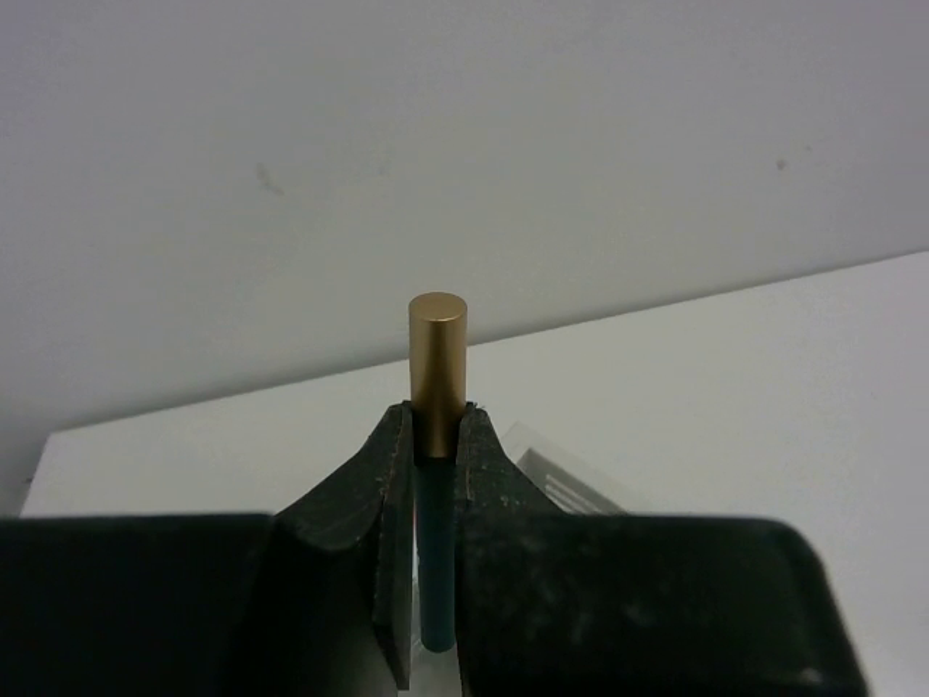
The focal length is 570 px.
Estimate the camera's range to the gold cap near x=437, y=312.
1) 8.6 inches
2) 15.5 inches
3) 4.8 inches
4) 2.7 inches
3
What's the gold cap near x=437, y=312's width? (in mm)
12 millimeters
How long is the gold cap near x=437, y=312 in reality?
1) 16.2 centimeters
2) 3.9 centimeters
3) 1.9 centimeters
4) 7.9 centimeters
2
